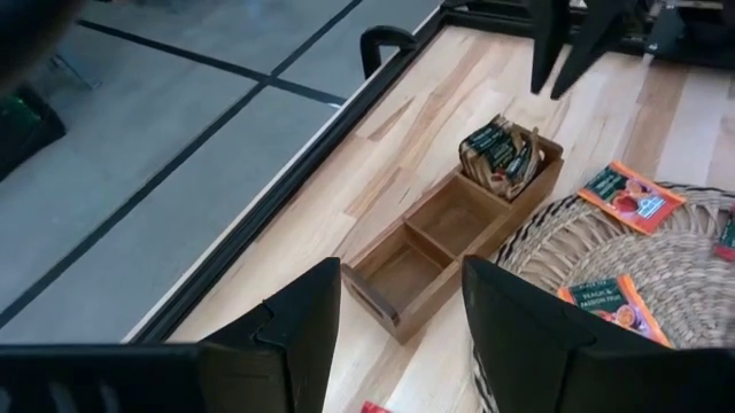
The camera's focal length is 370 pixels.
Query: How far back from the lens is the spot at (706, 54)?
A: 46.2 centimetres
B: 71.3 centimetres
C: 30.0 centimetres
D: 110.0 centimetres
Result: A
Query: Give me the depth of the spot at (716, 230).
A: 34.4 centimetres
B: 54.4 centimetres
C: 21.8 centimetres
Result: A
Query: What depth does the camera see the spot at (196, 317) at?
A: 182.5 centimetres
B: 84.0 centimetres
C: 38.7 centimetres
Result: C
Query: Depth to the spot at (337, 143), please.
A: 50.2 centimetres
B: 24.8 centimetres
Result: A
